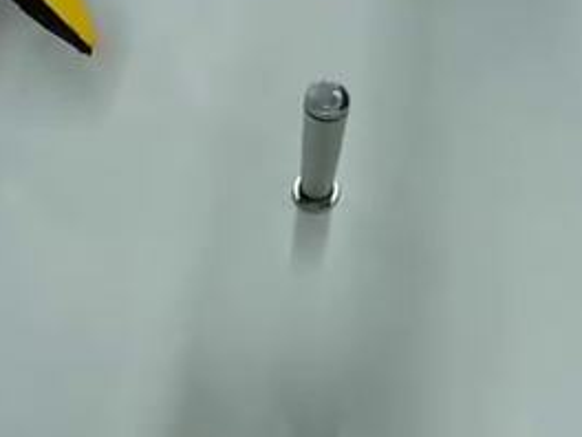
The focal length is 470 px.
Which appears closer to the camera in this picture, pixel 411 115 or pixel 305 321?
pixel 305 321

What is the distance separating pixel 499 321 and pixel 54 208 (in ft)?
0.572

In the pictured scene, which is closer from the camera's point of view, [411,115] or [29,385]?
[29,385]

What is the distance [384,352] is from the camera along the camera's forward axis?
0.150 m

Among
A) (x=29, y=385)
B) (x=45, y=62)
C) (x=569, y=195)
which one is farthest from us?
(x=45, y=62)

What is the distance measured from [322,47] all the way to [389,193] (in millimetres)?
75

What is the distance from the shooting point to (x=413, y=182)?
174 millimetres

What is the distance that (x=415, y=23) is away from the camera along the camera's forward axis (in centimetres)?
20.6

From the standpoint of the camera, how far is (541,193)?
17.4cm

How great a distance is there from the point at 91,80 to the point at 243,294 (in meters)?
0.121

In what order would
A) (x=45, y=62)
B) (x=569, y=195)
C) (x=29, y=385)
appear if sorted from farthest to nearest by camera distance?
(x=45, y=62) > (x=569, y=195) > (x=29, y=385)

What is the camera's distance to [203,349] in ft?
0.490

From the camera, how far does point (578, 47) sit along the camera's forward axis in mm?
209

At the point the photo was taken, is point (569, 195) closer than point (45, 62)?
Yes

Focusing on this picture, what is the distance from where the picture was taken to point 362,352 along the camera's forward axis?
0.491 feet

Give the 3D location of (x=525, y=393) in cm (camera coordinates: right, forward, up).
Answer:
(8.5, 14.4, -6.0)

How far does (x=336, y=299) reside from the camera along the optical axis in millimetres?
156

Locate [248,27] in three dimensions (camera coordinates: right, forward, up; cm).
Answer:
(-1.9, 20.2, 8.8)

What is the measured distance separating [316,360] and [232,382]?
1.13 inches

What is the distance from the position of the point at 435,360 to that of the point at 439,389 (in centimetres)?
1.0

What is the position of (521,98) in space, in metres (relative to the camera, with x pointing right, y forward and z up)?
(0.104, 0.192, 0.058)

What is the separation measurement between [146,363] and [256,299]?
0.144ft

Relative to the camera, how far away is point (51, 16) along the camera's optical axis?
16.6 centimetres
